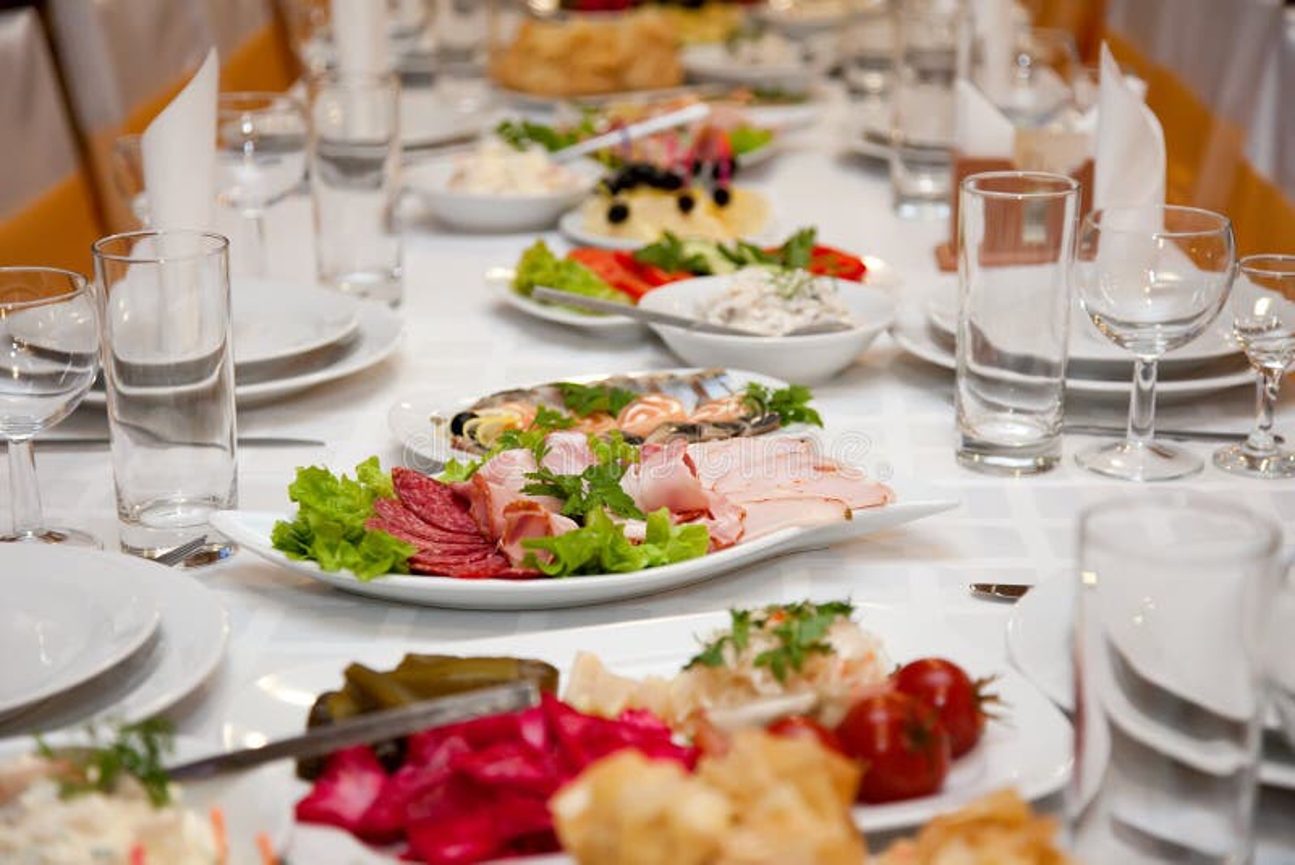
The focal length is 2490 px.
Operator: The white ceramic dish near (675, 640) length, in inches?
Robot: Approximately 13 in.
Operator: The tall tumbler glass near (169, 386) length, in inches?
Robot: Approximately 6 in.
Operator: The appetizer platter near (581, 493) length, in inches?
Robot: Approximately 14 in.
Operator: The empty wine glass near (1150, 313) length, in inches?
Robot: Approximately 6 in.
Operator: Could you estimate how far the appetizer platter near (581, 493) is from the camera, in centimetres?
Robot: It's about 117 cm away.
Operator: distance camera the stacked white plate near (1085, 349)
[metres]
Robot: Somewhere near 1.43 m.
